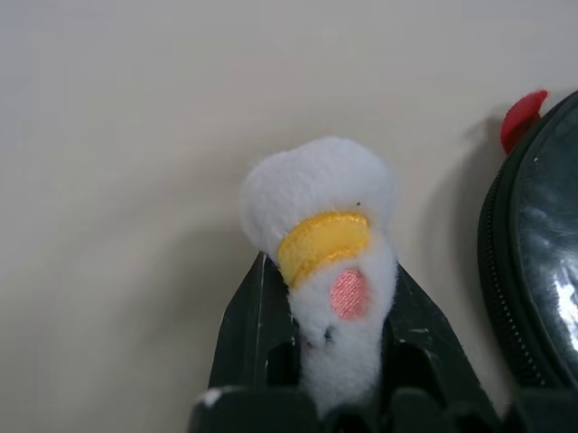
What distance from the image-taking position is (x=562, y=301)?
96 millimetres

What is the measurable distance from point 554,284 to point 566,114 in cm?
6.8

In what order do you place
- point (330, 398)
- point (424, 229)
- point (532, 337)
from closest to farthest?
1. point (330, 398)
2. point (532, 337)
3. point (424, 229)

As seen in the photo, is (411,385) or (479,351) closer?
(411,385)

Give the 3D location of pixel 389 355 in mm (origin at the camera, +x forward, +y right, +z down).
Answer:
(63, 18, 24)

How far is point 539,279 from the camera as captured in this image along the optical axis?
99 millimetres

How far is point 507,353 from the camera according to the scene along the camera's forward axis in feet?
0.32

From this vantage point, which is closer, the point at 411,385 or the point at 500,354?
the point at 411,385

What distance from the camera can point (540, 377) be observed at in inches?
3.54

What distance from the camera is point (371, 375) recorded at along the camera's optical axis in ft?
0.20

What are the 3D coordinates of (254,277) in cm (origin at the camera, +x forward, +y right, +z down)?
(7.4, -0.7, 1.2)

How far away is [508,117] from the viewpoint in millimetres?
145

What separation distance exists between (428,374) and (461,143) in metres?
0.11

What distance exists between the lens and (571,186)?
115 mm

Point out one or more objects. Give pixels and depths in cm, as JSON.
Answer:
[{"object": "small white plush charm", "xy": [316, 193], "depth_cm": 6.7}]

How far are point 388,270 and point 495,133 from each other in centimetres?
11.2

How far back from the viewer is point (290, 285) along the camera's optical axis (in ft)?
0.22
